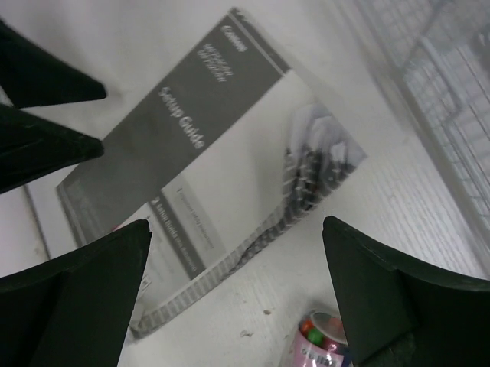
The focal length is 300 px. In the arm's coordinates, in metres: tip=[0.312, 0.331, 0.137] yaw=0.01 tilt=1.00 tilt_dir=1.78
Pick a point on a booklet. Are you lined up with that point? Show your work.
Booklet: at (230, 151)
Going straight down, the gripper lands at: (266, 221)
Offset right in the picture ≈ -0.041 m
Offset up in the picture ≈ 0.060 m
Picture right, in the arm's axes = (cos(yaw), sin(yaw)) = (cos(0.01), sin(0.01)) = (1.000, 0.010)
Picture up, in the arm's axes = (-sin(yaw), cos(yaw)) = (-0.010, 1.000)
Move = offset right × picture right + offset up × picture up = -0.041 × (1.000, 0.010) + 0.060 × (-0.010, 1.000) = (-0.042, 0.060) m
Goal = tip + move = (0.312, 0.331) + (-0.042, 0.060) = (0.270, 0.391) m
Length of the move = √((-0.042)² + 0.060²) = 0.073 m
Lined up (within 0.02 m)? 0.073 ≥ 0.02, so no
